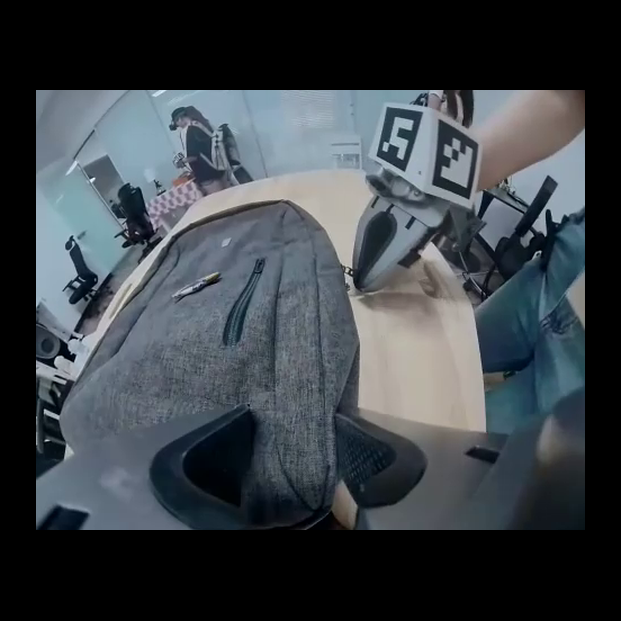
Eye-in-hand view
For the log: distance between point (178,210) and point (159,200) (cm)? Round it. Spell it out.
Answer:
Twenty-seven centimetres.
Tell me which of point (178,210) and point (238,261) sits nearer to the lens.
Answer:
Point (238,261).
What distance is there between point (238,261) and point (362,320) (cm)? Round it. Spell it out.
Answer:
Nineteen centimetres.
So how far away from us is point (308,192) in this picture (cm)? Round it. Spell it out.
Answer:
Forty-eight centimetres.
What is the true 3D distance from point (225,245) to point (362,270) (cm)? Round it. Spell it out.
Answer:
Twenty-two centimetres.
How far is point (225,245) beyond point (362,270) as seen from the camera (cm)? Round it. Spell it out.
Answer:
Five centimetres.
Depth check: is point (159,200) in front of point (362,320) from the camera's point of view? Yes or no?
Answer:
No.
